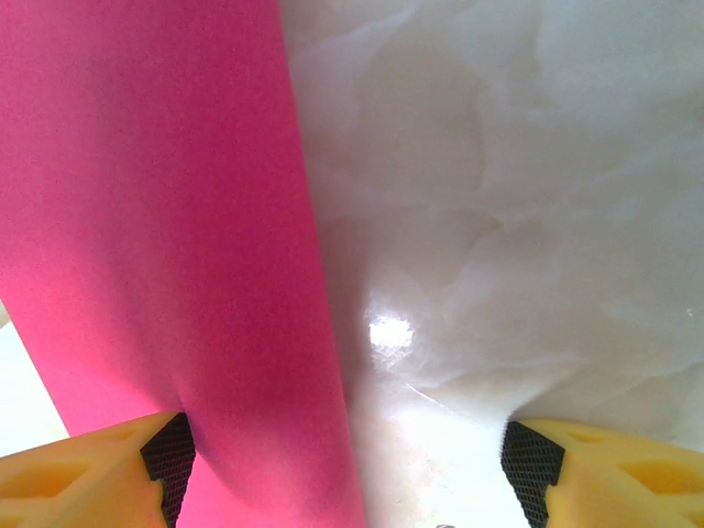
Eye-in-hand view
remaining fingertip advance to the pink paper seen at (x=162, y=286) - 0.005 meters
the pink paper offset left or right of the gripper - left: 0.037 meters
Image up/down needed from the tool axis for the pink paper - up
